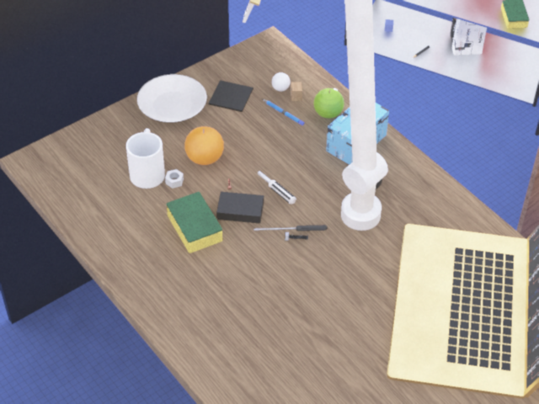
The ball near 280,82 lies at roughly 2.42 meters from the camera.
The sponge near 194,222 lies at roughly 2.14 meters from the camera.
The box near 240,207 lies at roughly 2.19 meters from the camera.
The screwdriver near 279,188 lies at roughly 2.23 meters from the camera.
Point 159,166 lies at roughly 2.23 meters from the camera.
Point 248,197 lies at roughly 2.21 meters from the camera.
